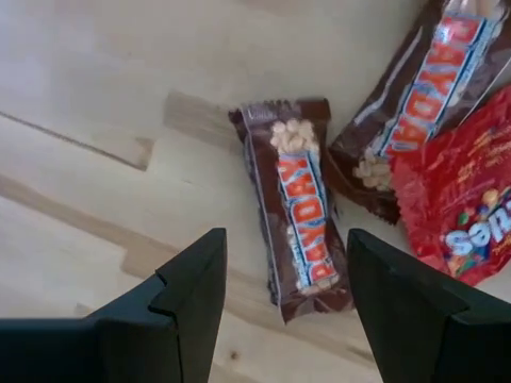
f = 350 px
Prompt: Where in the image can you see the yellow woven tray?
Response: not in the image

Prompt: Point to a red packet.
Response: (504, 207)

